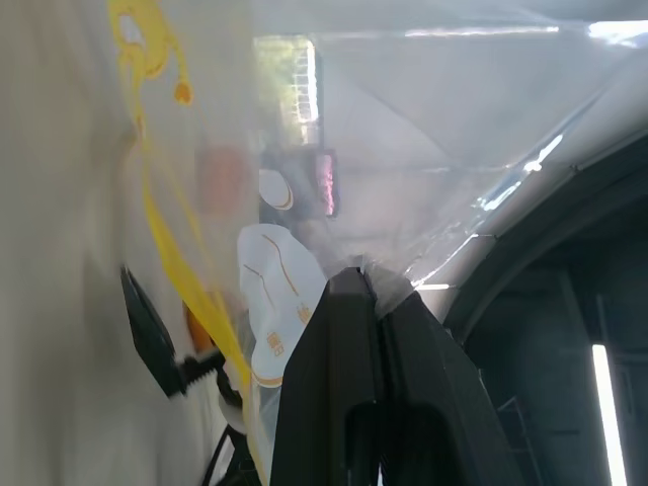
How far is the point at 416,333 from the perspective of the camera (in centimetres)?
6.9

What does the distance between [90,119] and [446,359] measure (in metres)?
0.190

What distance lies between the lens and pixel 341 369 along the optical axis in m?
0.063

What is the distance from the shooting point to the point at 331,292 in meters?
0.080

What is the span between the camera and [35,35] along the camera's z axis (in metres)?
0.156

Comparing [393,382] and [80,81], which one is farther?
[80,81]

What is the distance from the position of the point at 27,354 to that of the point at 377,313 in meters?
0.131

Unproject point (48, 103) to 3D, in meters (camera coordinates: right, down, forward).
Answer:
(-0.111, -0.057, 0.157)

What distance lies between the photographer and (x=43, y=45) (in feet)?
0.519

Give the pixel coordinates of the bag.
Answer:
[425, 152]

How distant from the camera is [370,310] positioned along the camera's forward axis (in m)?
0.075

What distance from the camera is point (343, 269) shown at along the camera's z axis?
0.093 meters

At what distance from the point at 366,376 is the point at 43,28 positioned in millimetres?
191

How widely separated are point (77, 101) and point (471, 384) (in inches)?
7.63

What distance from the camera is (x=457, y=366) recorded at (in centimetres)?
6.4

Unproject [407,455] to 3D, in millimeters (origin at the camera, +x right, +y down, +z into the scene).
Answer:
(13, 34, 63)
